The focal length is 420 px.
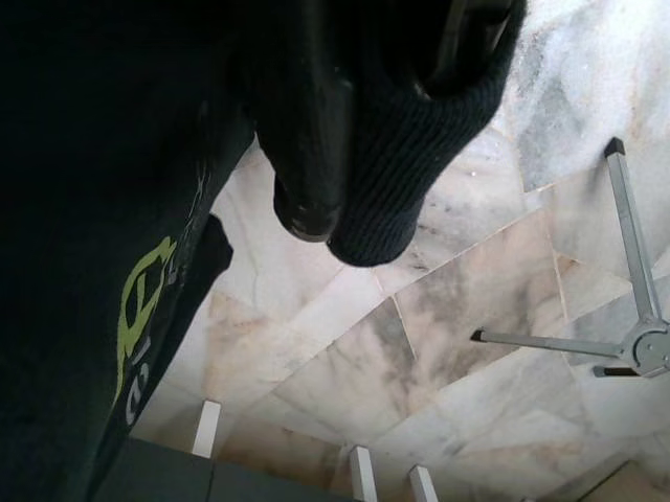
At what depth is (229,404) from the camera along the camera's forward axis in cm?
91.8

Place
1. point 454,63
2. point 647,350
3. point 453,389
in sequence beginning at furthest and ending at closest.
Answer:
point 453,389 → point 647,350 → point 454,63

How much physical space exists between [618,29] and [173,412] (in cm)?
108.5

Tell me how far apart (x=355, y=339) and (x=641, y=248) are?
523 mm

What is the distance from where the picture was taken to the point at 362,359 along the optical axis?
0.906m

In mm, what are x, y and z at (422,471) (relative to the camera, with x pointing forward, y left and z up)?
(1064, -221, -552)

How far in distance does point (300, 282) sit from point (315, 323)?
0.332 ft

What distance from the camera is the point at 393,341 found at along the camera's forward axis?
0.893 meters

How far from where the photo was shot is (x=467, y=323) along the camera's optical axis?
89.3cm

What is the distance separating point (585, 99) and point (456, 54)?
0.778 metres

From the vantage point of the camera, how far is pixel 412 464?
1.073 meters

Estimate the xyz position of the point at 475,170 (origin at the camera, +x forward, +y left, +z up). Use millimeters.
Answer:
(737, -245, 147)

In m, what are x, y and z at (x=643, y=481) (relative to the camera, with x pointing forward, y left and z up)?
(1.102, -0.810, -0.600)

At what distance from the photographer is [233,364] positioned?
34.34 inches

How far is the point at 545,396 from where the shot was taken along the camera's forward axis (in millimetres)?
1017

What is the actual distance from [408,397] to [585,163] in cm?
61.0

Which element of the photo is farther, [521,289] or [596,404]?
[596,404]

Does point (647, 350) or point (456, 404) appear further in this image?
point (456, 404)

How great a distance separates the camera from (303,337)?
2.833 ft

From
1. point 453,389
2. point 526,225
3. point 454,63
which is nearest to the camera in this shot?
point 454,63

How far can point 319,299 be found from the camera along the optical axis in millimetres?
827

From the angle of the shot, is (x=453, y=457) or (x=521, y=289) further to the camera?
(x=453, y=457)

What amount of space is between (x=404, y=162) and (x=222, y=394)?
0.928 meters
